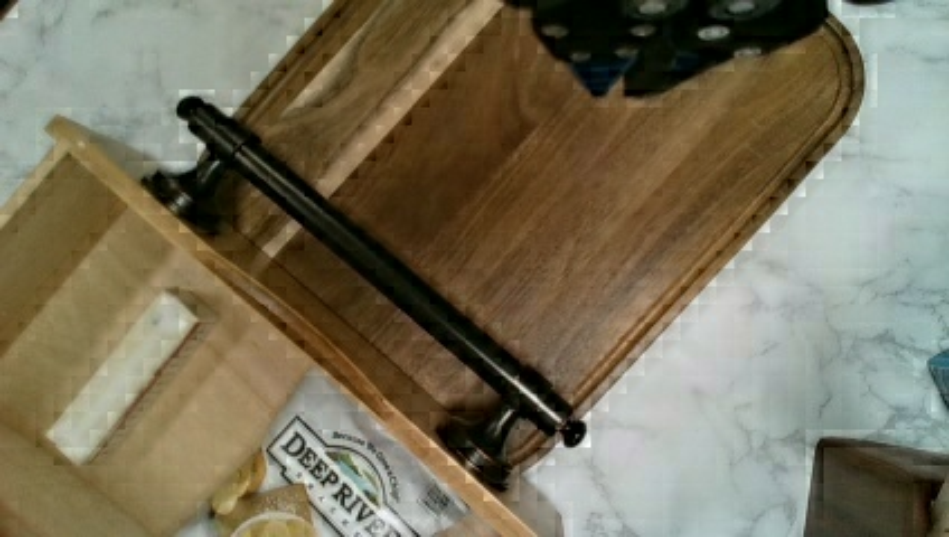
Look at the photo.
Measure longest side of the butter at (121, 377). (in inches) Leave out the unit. 4.7
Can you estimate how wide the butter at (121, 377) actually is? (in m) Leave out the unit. 0.030
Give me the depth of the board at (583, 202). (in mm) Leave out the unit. 452
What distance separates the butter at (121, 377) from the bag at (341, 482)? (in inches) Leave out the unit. 6.0
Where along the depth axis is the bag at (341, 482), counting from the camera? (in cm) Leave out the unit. 41.2
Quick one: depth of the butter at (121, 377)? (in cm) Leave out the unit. 42.7
